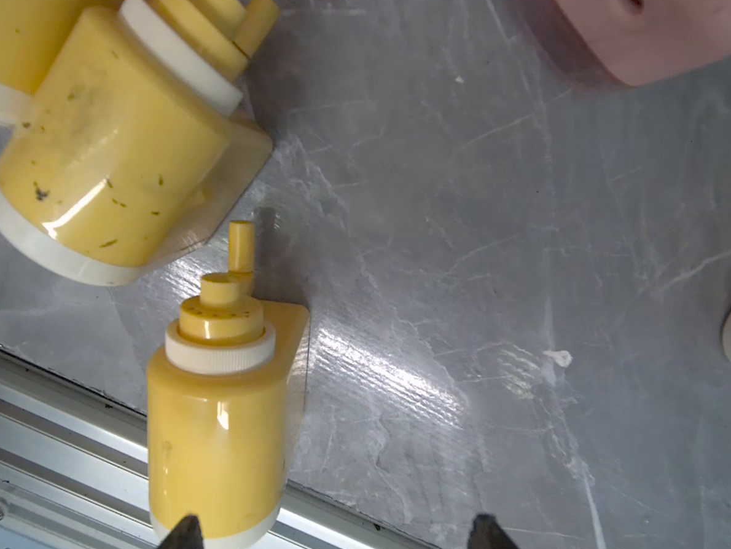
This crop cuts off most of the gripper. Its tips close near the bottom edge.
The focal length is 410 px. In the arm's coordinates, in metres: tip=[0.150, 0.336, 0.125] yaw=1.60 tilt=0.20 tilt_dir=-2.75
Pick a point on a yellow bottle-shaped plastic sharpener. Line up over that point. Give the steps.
Yellow bottle-shaped plastic sharpener: at (228, 368)
Where the gripper would land: (356, 346)
Offset right in the image: about -0.036 m
Offset up in the image: about 0.023 m, ignoring height (the point only appears below the landing spot because of the viewpoint)
Image right, in the arm's axes = (cos(yaw), sin(yaw)) = (cos(1.60), sin(1.60)) = (-0.029, 1.000)
Image up, in the arm's axes = (-sin(yaw), cos(yaw)) = (-1.000, -0.029)
Move = offset right * image right + offset up * image up = -0.036 * (-0.029, 1.000) + 0.023 * (-1.000, -0.029) = (-0.022, -0.037) m
Goal = tip + move = (0.150, 0.336) + (-0.022, -0.037) = (0.128, 0.299) m
Length of the move = sqrt((-0.022)^2 + (-0.037)^2) = 0.043 m
Already lined up (within 0.02 m)? 0.043 >= 0.02, so no
